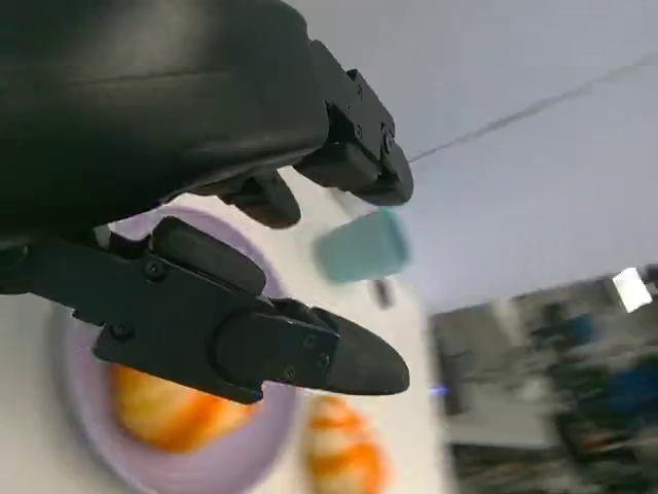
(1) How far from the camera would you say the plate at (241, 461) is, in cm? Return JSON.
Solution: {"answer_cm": 27.9}
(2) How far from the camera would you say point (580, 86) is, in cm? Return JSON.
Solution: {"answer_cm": 42.9}
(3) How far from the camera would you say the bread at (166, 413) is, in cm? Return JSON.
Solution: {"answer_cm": 23.1}
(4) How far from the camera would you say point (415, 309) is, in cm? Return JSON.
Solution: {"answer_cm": 69.4}
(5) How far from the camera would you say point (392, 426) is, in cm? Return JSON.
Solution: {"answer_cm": 47.3}
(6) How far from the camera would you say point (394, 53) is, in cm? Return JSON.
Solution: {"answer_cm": 42.9}
